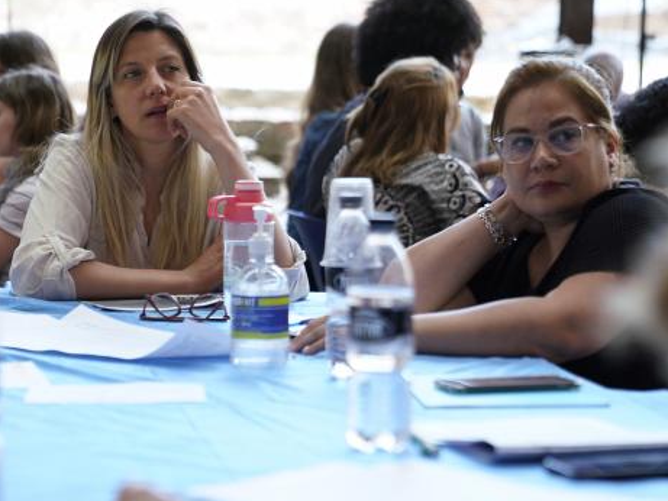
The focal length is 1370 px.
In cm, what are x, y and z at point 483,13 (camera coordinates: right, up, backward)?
(84, 133, -780)

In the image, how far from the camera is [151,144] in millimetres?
3383

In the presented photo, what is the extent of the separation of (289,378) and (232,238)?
0.75 m

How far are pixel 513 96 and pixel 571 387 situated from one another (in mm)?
762

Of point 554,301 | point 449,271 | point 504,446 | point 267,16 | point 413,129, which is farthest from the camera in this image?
point 267,16

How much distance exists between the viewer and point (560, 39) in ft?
25.9

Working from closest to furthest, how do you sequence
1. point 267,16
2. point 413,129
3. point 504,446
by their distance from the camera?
point 504,446 → point 413,129 → point 267,16

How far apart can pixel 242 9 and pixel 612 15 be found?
2.09 metres

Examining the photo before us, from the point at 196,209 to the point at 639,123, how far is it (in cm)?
109

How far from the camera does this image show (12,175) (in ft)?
14.3

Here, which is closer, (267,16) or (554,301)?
(554,301)

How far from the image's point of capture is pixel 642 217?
8.30ft

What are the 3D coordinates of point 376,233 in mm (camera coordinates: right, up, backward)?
(63, 25, -2080)

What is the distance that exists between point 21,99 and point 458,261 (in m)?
2.15

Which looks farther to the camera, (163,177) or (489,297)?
(163,177)

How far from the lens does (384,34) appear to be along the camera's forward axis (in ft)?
16.8

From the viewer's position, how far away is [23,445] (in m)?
1.82

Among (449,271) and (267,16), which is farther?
(267,16)

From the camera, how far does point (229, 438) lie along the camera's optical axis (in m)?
1.89

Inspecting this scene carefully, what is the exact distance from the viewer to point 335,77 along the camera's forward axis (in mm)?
5713

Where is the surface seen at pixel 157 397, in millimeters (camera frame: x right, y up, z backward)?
(-278, -231, -2141)

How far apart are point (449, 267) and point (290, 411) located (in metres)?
0.93

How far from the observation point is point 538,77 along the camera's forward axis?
108 inches
